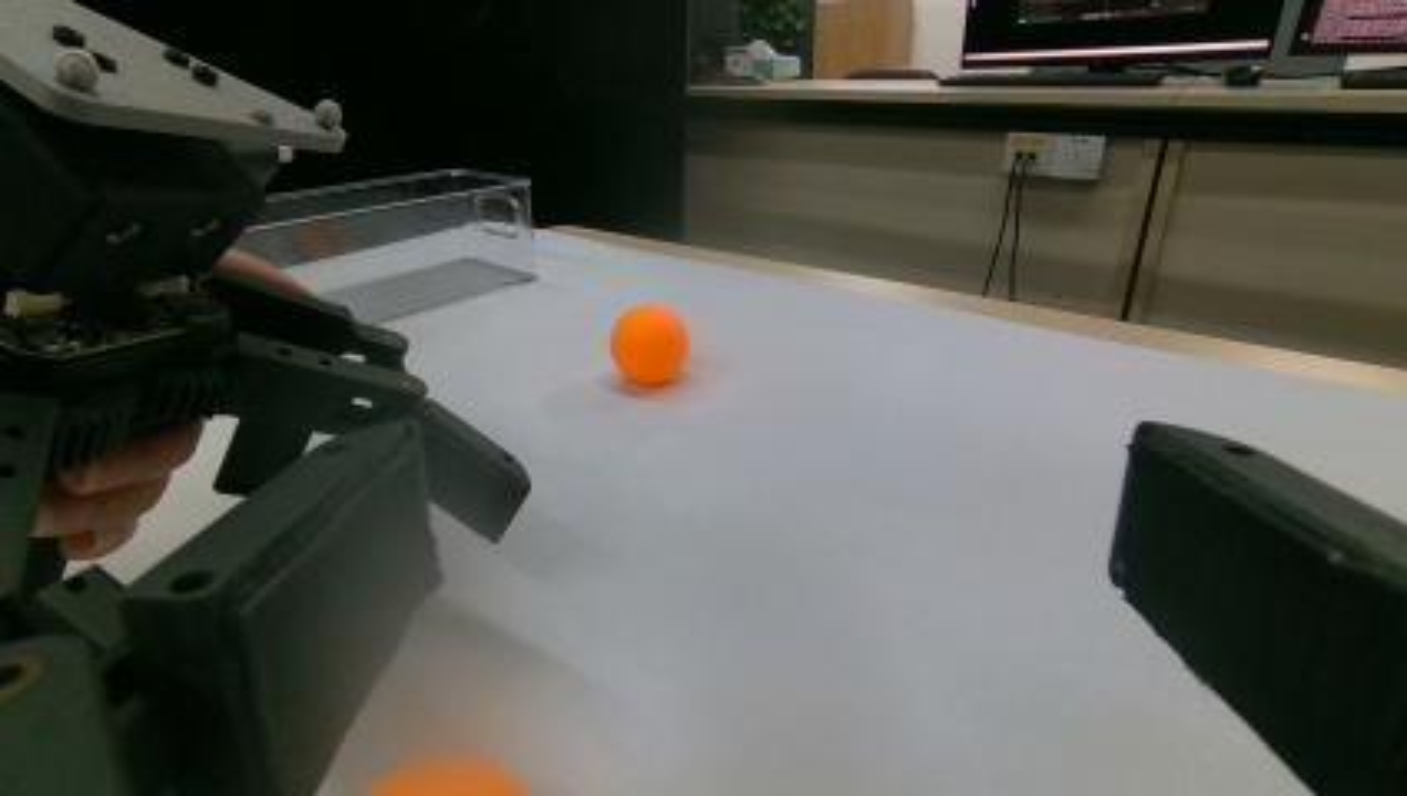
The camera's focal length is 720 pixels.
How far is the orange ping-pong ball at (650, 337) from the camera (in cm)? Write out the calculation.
Actual size ≈ 3.9 cm
Endpoints: (650, 306), (650, 386)
Apparent size = 386 - 306 = 80 px
Depth = focal length × actual size / apparent size = 720 × 3.9 / 80 = 35.1 cm
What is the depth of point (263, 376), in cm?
18.2
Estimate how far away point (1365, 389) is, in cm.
33.6
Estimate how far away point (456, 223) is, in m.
0.48
